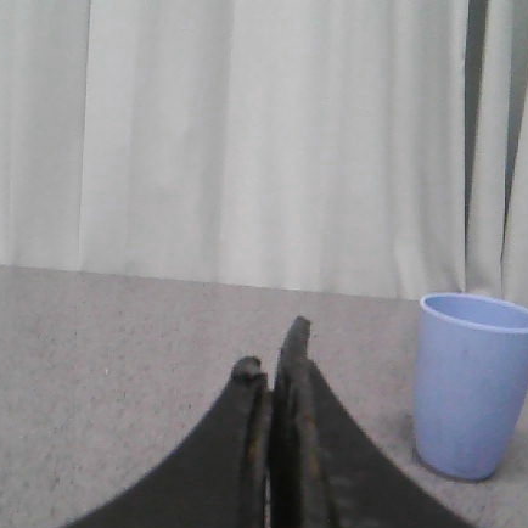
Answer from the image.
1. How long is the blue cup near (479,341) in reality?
12.4 cm
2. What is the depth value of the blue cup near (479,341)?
35.9 cm
